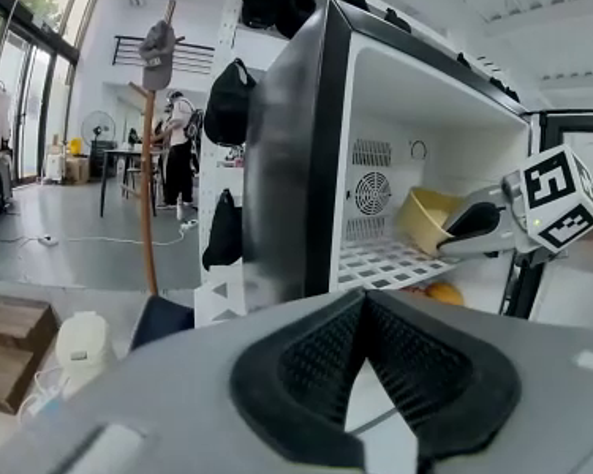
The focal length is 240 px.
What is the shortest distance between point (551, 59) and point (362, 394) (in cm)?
428.7

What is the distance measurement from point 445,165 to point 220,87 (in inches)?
24.93

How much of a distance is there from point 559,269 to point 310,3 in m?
1.032

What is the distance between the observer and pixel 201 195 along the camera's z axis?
0.743 m

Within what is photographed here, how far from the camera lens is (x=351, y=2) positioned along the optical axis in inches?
23.68

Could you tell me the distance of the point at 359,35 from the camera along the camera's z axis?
127mm

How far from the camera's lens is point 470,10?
4.262ft

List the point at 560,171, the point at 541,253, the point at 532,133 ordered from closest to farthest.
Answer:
the point at 560,171, the point at 541,253, the point at 532,133

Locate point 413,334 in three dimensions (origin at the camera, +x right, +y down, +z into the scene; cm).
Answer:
(3.6, 3.4, 7.3)

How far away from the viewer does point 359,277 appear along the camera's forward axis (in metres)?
0.299

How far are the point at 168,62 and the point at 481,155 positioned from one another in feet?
3.522

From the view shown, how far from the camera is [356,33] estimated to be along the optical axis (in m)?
0.126

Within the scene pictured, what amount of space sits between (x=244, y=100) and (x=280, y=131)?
495 mm

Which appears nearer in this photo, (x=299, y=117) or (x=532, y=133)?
(x=299, y=117)

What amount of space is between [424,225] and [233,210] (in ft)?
1.891

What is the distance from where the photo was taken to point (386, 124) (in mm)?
384

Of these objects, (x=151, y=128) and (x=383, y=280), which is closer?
(x=383, y=280)

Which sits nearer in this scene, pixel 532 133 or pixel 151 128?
pixel 532 133

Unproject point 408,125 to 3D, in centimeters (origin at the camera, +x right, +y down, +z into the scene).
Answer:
(21.4, -21.4, 39.2)

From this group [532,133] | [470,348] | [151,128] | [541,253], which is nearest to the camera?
[470,348]

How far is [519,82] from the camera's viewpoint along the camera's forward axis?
6.768ft

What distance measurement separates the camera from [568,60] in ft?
4.094

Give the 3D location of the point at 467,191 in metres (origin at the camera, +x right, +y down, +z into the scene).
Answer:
(0.335, -0.076, 0.388)
